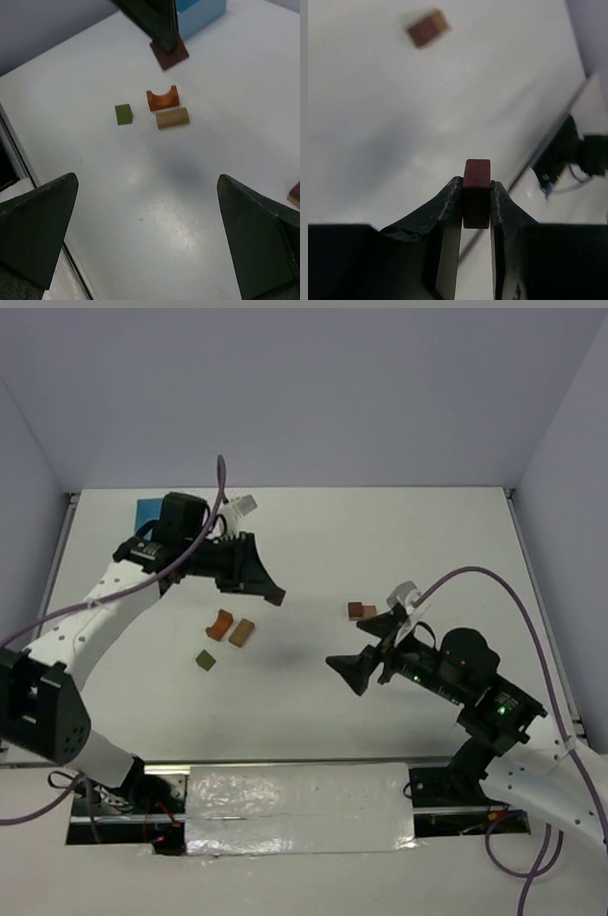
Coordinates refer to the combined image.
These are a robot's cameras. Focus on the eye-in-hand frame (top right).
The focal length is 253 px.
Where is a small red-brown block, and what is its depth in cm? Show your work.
Location: (476, 185)
Opposite edges: (462, 193), (489, 194)
Span in the image = √((489 - 462)² + (194 - 193)²) = 27 px
Physical span ≈ 1.3 cm
Depth = focal length × physical span / span in the image = 253 × 1.3 / 27 = 12.2 cm
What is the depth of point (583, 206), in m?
0.791
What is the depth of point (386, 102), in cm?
32.6
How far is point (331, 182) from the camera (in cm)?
28.8
